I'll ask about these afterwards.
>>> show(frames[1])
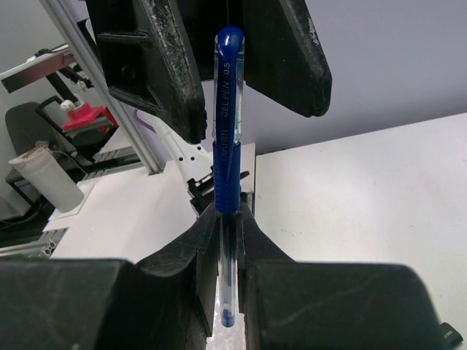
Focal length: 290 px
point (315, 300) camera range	3.1 cm
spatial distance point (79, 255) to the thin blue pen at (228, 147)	68.9 cm
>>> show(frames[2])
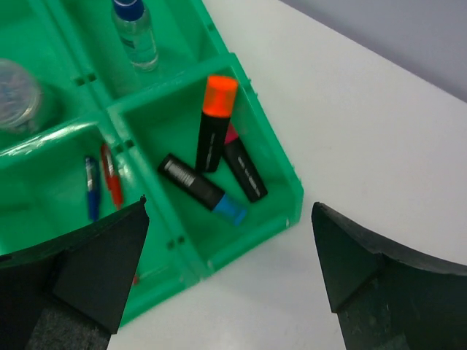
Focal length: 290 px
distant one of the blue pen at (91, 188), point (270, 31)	Point (270, 31)
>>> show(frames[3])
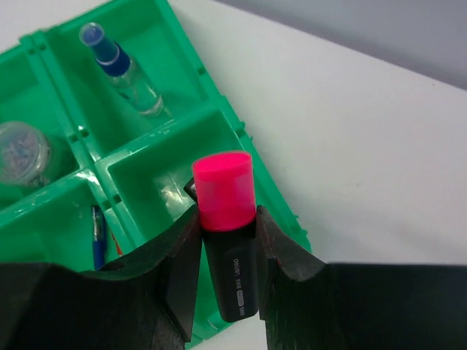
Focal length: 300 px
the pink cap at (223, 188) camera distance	12.0 cm
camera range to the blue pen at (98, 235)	29.8 cm
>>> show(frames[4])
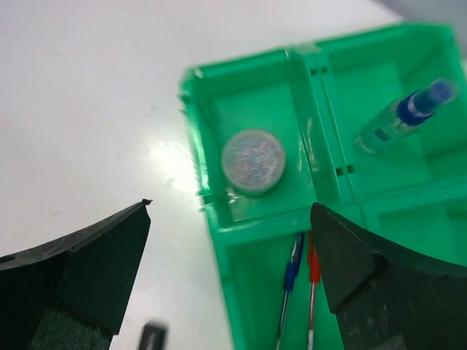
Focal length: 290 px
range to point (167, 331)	29.4 cm
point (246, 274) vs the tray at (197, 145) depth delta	5.3 cm
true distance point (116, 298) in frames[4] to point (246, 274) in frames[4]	19.7 cm
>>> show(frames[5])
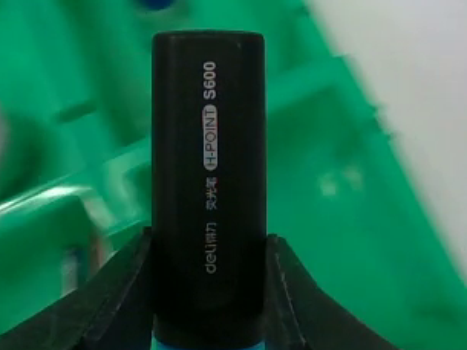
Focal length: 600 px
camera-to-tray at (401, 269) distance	30.4 cm
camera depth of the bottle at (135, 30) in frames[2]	23.7 cm
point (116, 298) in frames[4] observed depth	11.1 cm
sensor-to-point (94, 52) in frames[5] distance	35.4 cm
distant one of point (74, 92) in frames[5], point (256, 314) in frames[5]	Point (74, 92) in frames[5]
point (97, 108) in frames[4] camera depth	33.0 cm
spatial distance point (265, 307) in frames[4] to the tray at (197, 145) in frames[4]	17.7 cm
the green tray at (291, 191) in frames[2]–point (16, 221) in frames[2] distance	23.7 cm
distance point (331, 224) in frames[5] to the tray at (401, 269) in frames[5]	4.7 cm
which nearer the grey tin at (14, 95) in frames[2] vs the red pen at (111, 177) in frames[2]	The grey tin
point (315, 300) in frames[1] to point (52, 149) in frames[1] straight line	276.2 cm
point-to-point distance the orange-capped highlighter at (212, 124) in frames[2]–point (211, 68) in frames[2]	5.0 cm
